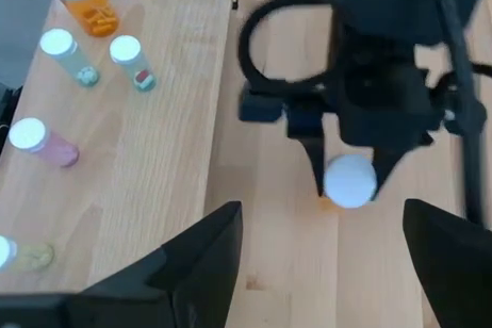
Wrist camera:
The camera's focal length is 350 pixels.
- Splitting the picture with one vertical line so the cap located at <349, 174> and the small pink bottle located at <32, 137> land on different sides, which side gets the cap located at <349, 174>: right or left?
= right
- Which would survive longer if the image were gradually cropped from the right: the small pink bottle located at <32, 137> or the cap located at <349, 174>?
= the small pink bottle
